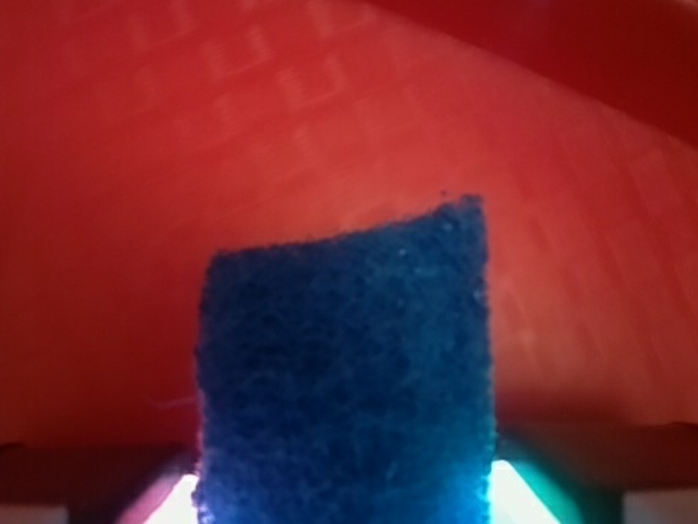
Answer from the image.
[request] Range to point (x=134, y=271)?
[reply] 74 mm
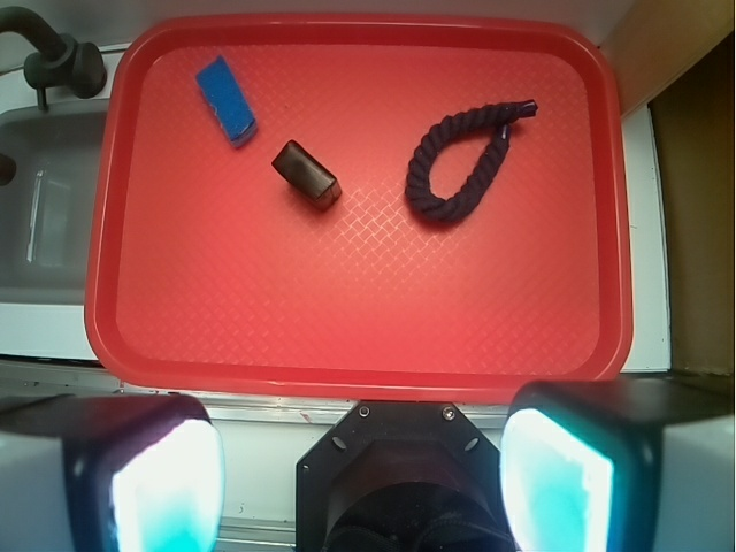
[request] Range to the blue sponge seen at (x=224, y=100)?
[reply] 297 mm
